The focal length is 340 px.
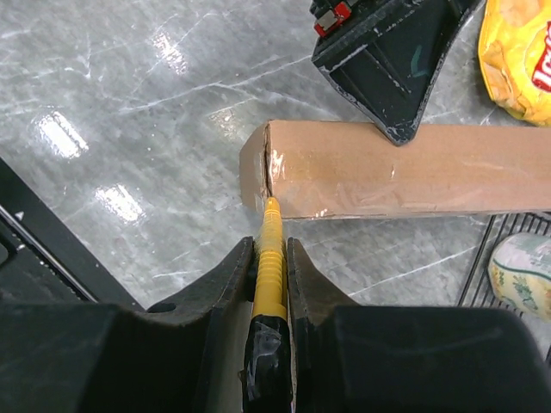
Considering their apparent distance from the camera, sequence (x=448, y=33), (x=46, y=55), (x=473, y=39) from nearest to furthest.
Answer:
(x=448, y=33)
(x=46, y=55)
(x=473, y=39)

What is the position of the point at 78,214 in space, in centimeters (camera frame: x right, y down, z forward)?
(-21.4, 1.1, 35.4)

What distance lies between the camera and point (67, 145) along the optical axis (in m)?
0.347

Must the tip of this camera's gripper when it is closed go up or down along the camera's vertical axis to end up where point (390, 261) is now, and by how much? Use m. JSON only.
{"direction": "down", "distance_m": 0.055}

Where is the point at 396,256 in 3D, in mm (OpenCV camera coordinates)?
(146, 67, 432)

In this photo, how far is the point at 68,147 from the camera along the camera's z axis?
1.139 feet

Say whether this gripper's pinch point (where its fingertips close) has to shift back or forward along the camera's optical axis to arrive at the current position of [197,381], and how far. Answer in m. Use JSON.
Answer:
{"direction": "back", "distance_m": 0.090}

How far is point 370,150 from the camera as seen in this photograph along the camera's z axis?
0.710 feet

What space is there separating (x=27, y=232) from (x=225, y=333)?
0.376m

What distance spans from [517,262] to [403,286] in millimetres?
136

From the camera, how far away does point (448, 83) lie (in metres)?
0.429

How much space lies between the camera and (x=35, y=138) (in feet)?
1.117

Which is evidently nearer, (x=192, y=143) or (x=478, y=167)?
(x=478, y=167)

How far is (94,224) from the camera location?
14.08 inches

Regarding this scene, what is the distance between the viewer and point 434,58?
0.563 ft

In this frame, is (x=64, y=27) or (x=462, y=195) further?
(x=64, y=27)

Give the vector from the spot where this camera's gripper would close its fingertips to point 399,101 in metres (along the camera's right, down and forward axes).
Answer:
(0.072, -0.077, 0.042)

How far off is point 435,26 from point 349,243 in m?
0.291

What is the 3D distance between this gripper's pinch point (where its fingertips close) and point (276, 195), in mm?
65

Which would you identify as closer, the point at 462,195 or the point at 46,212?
the point at 462,195

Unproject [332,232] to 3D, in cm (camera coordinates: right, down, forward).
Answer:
(6.2, 3.4, 41.2)

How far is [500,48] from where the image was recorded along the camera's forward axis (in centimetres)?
41.5

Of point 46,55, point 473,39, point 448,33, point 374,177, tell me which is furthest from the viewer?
point 473,39

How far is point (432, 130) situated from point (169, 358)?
0.740 ft

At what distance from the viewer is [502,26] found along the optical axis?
16.17 inches

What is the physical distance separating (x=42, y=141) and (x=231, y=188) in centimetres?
19.7

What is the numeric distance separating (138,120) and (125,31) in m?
0.092
